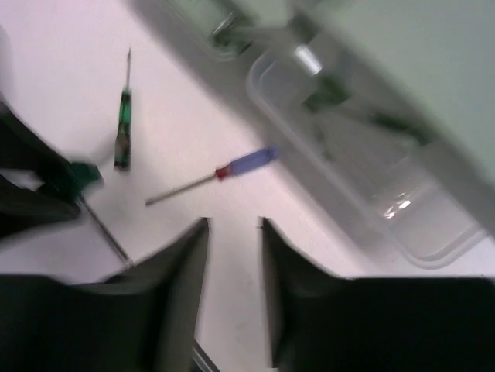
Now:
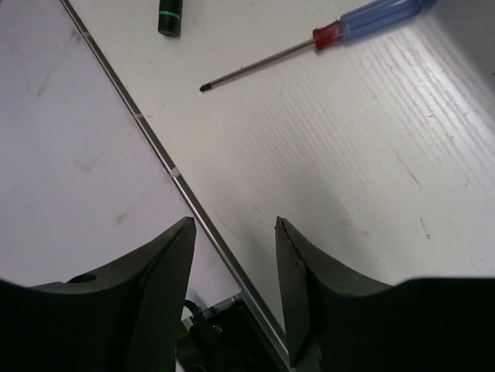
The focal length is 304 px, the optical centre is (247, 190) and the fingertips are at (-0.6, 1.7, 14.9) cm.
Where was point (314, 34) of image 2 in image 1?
[216, 172]
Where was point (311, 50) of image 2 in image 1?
[215, 179]
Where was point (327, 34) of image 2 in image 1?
[223, 171]
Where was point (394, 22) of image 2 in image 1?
[259, 166]
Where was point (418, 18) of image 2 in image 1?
[271, 164]
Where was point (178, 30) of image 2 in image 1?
[128, 166]
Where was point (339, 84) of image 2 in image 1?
[234, 198]
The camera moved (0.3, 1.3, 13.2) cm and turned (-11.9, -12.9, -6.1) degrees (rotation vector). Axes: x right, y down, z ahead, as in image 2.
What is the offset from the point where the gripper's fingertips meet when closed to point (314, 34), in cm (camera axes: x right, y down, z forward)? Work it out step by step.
Match in image 1: (216, 172)
Lens distortion: small
With the camera's turn undone = (216, 172) rotated by (11.9, 12.9, 6.1) degrees = (291, 107)
Disparity in y = 107 - 34 = 73 px
Pixels from centre = 107 - 190 = -83 px
Depth = (focal length * move down - pixels from centre * move ahead) / disparity = (304 * 1.3 - (-83) * 13.2) / 73 = (395.2 - (-1095.6)) / 73 = 1490.8 / 73 = 20.4 cm
Right of the camera = (x - centre x) * depth / focal length = (314 - 247) * 20.4 / 304 = 4.5 cm
Down from the camera = (y - centre y) * depth / focal length = (34 - 190) * 20.4 / 304 = -10.5 cm
Offset = (right, down, depth) - fingertips = (4.5, -10.5, 20.4) - (-0.6, 1.7, 14.9) = (5.1, -12.2, 5.5) cm
If I closed now, would that point be between the fingertips? no
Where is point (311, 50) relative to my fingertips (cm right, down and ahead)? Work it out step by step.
Match in image 1: (215, 179)
Lens distortion: small
With the camera's turn undone = (215, 179) rotated by (11.9, 12.9, 6.1) degrees = (289, 114)
Disparity in y = 114 - 50 = 64 px
Pixels from centre = 114 - 190 = -76 px
Depth = (focal length * move down - pixels from centre * move ahead) / disparity = (304 * 1.3 - (-76) * 13.2) / 64 = (395.2 - (-1003.2)) / 64 = 1398.4 / 64 = 21.9 cm
Right of the camera = (x - centre x) * depth / focal length = (311 - 247) * 21.9 / 304 = 4.6 cm
Down from the camera = (y - centre y) * depth / focal length = (50 - 190) * 21.9 / 304 = -10.1 cm
Offset = (right, down, depth) - fingertips = (4.6, -10.1, 21.9) - (-0.6, 1.7, 14.9) = (5.2, -11.8, 7.0) cm
If I closed now, would that point be between the fingertips? no
